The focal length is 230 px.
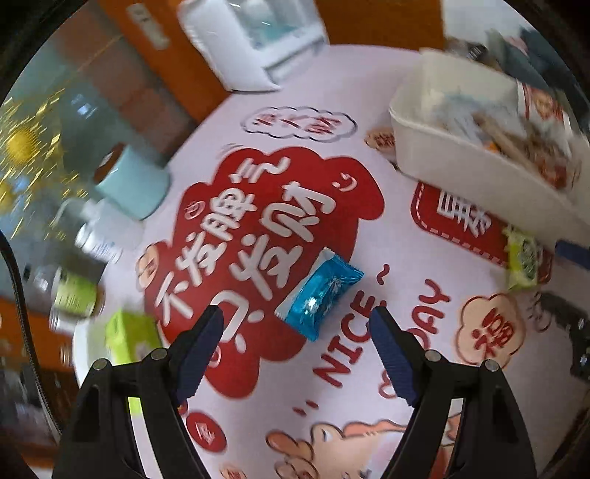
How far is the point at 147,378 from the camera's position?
5.9 cm

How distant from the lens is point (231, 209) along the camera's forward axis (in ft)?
0.978

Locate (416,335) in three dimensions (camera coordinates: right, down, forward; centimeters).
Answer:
(11.1, 7.7, 17.3)

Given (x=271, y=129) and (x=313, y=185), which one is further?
(x=271, y=129)

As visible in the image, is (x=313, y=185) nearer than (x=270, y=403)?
No

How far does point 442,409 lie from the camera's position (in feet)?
0.147

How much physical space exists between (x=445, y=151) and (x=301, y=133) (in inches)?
8.66

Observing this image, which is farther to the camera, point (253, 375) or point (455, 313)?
point (253, 375)

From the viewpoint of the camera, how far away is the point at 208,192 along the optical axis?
32.9 cm

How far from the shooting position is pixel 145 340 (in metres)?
0.228

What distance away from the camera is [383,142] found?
26.3 cm

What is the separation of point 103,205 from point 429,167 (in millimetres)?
469

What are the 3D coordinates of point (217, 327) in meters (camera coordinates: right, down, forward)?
(-0.039, 0.039, 0.106)

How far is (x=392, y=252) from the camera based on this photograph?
209 mm

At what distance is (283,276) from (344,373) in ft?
0.380

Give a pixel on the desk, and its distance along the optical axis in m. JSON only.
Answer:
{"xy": [368, 80], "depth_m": 0.332}

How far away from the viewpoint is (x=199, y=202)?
0.328 m

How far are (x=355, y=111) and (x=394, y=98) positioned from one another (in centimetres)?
14.9
